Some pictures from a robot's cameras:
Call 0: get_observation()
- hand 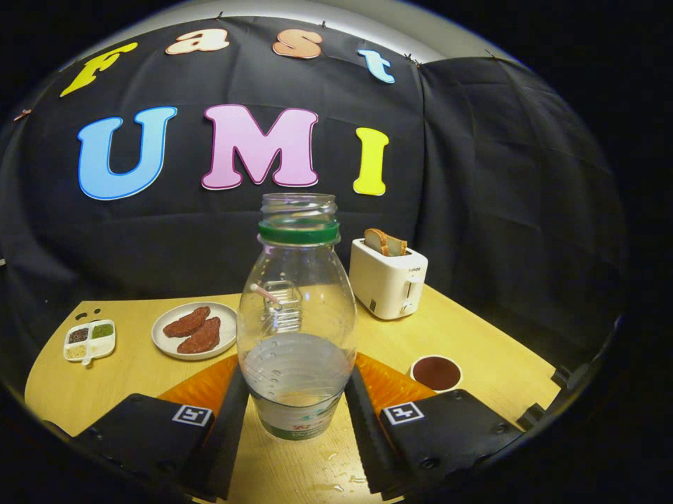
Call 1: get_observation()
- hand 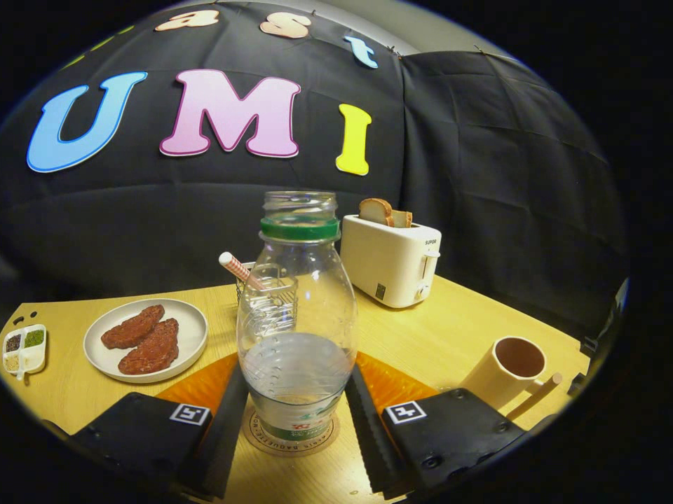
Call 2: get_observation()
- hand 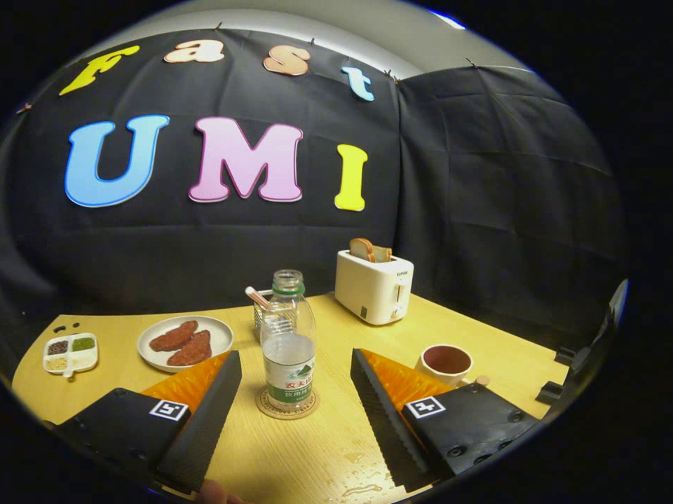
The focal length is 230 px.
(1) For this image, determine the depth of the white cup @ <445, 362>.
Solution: Approx. 27.2 centimetres
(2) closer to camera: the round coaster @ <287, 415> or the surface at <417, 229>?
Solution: The round coaster @ <287, 415>
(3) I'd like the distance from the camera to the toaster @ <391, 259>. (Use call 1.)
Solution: Approx. 40.2 centimetres
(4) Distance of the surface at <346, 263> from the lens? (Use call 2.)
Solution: Approx. 60.8 centimetres
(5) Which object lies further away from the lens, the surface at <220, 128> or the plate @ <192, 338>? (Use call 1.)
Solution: The surface at <220, 128>
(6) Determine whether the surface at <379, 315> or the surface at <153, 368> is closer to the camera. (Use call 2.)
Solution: The surface at <153, 368>
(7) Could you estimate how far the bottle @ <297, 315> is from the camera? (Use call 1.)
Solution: Approx. 8.5 centimetres
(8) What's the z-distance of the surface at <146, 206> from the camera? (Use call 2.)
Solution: Approx. 42.0 centimetres
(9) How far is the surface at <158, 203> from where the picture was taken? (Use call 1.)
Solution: Approx. 35.7 centimetres
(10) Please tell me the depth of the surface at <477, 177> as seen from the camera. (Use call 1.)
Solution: Approx. 80.3 centimetres
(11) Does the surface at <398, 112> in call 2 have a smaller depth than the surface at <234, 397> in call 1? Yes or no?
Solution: No
